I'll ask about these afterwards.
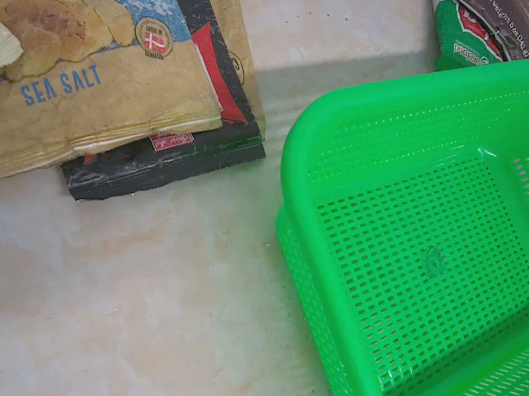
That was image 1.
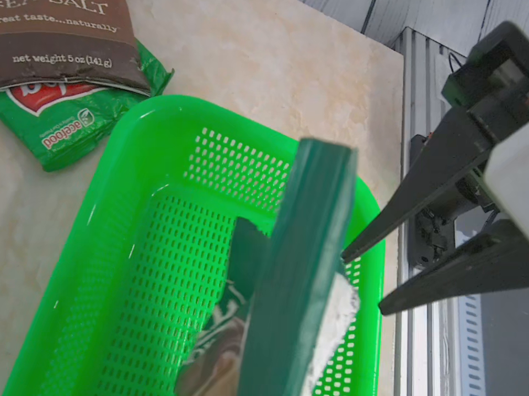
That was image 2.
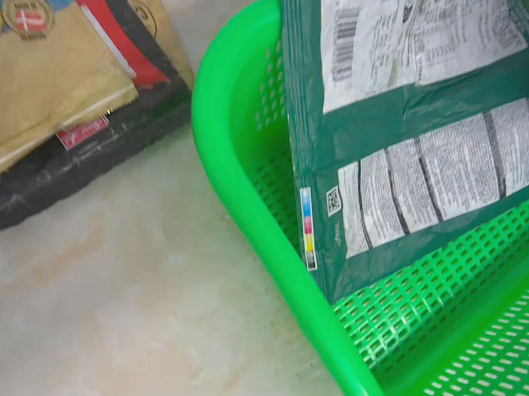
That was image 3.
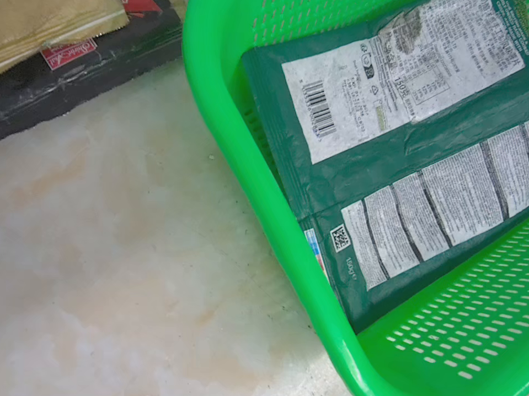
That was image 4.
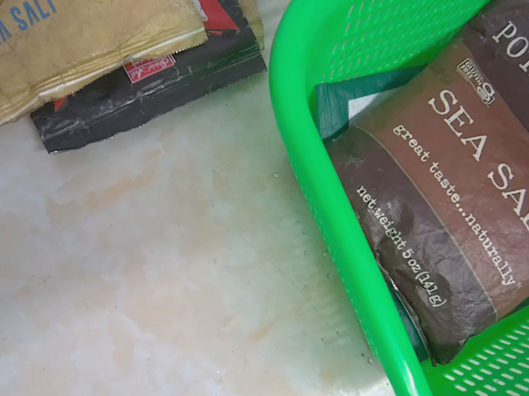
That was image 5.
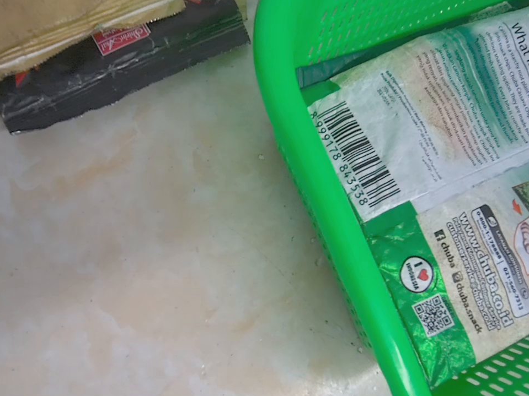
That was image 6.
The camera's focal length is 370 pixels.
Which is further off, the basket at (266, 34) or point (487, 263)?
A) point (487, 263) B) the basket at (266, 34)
A) point (487, 263)
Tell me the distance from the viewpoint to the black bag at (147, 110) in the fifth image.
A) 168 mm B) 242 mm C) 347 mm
B) 242 mm
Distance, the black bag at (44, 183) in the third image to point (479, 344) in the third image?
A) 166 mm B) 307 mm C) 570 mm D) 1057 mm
B) 307 mm
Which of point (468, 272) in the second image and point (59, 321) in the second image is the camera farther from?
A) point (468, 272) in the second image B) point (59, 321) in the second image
B) point (59, 321) in the second image
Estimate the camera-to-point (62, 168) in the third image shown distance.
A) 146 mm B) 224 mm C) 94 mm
B) 224 mm
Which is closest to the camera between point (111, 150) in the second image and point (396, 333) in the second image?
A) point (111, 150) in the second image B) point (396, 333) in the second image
A) point (111, 150) in the second image
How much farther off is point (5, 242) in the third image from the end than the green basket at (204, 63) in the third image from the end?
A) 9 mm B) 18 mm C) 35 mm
C) 35 mm
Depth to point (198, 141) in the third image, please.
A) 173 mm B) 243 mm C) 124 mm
A) 173 mm
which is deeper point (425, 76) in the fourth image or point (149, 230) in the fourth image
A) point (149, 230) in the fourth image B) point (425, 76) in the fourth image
B) point (425, 76) in the fourth image
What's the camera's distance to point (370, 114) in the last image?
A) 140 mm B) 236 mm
B) 236 mm
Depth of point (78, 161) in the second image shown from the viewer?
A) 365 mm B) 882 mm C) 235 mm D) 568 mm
A) 365 mm
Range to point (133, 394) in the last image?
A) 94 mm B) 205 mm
B) 205 mm
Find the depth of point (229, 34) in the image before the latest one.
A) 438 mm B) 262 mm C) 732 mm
B) 262 mm
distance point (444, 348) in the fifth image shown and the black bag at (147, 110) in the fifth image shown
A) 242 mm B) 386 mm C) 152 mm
A) 242 mm
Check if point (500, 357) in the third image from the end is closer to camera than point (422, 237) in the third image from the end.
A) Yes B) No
A) Yes
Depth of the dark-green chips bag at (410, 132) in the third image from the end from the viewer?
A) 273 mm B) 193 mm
A) 273 mm
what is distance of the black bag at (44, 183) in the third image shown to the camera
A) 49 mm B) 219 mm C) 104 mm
B) 219 mm
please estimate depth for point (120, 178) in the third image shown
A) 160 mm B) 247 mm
B) 247 mm
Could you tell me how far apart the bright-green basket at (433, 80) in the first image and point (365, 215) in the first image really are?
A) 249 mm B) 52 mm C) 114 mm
C) 114 mm
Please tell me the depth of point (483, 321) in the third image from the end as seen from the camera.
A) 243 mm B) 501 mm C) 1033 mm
A) 243 mm
